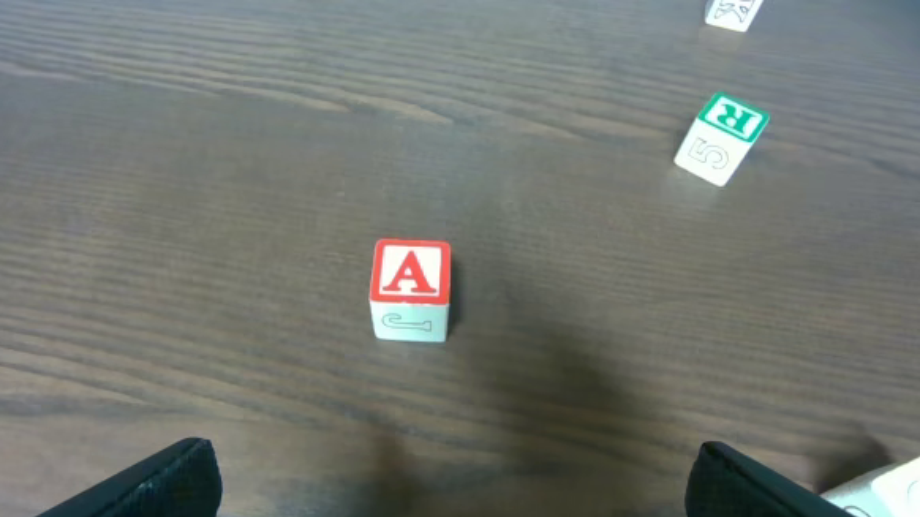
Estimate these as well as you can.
If a divider were set up midway between the cube @ (897, 497) and the block @ (408, 291), which compartment would the block @ (408, 291) end up in, from the camera's view: left or right? Answer: Left
To push the cube @ (897, 497) toward the block @ (408, 291), which side of the cube @ (897, 497) does my hand go on, left or right, from the camera's view? Answer: Right
